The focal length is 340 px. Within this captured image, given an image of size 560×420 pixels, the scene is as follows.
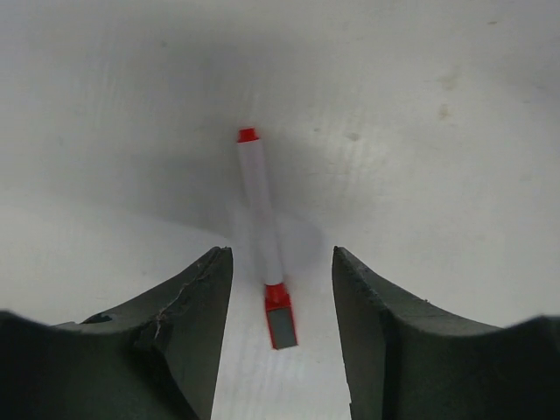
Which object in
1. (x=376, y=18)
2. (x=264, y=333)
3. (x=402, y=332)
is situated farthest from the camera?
(x=264, y=333)

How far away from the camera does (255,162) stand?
0.502ft

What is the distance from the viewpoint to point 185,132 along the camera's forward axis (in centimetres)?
14.8

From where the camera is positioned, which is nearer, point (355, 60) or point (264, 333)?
point (355, 60)

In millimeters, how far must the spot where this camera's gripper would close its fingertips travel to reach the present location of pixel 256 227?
20

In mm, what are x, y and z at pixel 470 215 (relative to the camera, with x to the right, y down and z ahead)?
(93, 1, 168)

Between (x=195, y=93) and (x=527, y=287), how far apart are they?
19.4 centimetres

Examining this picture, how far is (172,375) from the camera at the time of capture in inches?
2.86

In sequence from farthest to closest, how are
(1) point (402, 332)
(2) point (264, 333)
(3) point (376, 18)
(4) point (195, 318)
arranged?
(2) point (264, 333) → (3) point (376, 18) → (4) point (195, 318) → (1) point (402, 332)

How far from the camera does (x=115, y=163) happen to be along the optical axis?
14.9 cm

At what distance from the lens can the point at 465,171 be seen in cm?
16.1

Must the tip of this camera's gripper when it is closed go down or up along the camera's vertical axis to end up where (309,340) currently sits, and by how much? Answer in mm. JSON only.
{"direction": "down", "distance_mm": 49}

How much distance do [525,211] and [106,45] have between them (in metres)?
0.206

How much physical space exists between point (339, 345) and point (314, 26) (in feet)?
0.505

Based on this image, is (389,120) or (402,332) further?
(389,120)

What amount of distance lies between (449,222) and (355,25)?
3.97 inches

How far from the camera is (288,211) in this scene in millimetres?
160

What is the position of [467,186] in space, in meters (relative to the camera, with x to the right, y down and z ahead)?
(0.090, -0.013, 0.163)

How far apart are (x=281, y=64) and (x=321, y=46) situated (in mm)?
18

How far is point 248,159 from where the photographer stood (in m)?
0.152

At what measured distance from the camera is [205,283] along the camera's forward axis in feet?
0.334

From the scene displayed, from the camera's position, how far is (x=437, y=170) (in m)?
0.160

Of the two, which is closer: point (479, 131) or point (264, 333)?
point (479, 131)

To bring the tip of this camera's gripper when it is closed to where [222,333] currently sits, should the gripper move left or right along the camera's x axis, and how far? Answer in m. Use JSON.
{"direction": "left", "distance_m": 0.022}

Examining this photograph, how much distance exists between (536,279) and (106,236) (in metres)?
0.219

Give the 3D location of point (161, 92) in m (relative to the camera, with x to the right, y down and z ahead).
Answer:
(-0.050, -0.051, 0.143)

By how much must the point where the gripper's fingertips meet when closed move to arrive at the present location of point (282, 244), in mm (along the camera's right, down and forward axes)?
(1, -3, 15)
